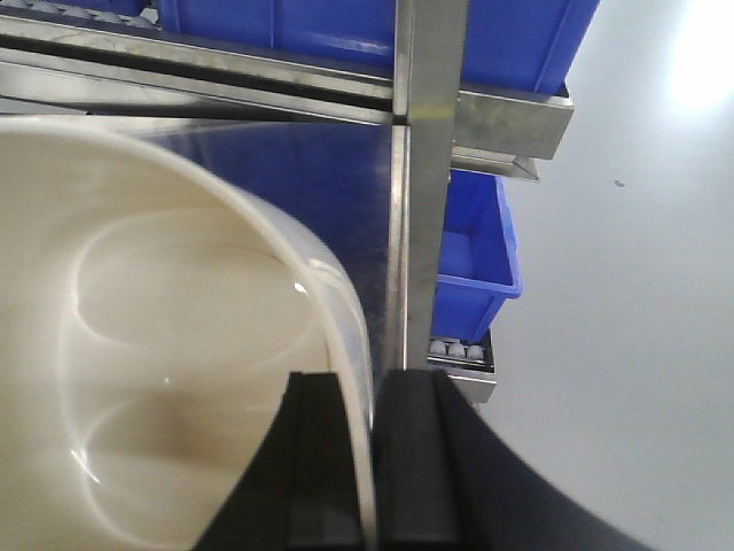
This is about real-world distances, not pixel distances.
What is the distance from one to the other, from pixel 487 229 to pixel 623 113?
4.467 feet

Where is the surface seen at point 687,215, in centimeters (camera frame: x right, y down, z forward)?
(102.0, -13.3, 182.4)

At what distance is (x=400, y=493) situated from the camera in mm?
82

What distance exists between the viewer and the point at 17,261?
6.32 inches

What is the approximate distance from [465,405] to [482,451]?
1.6cm

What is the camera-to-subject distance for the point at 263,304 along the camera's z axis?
0.176 meters

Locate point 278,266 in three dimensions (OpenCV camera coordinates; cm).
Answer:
(-2.7, 0.3, 17.4)

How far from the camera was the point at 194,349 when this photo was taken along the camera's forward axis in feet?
0.583

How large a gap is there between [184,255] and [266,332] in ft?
0.114

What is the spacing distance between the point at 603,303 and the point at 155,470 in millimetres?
1543

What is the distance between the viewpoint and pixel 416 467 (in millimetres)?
86

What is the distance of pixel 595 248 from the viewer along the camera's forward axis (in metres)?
1.707

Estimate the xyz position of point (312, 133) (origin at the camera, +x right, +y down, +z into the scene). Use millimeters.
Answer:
(-55, -125, 574)

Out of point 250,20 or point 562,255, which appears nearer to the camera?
point 250,20

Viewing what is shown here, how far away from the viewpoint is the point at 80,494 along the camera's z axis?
167mm

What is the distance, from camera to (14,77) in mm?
588

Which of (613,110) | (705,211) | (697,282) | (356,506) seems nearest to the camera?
(356,506)

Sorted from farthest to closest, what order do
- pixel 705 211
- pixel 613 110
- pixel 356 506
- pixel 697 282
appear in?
pixel 613 110, pixel 705 211, pixel 697 282, pixel 356 506

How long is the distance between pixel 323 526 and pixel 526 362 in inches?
54.17

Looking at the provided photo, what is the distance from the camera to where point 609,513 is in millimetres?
1116

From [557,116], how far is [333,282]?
0.568m

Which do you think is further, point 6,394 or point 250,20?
point 250,20

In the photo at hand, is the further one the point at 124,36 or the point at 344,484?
the point at 124,36
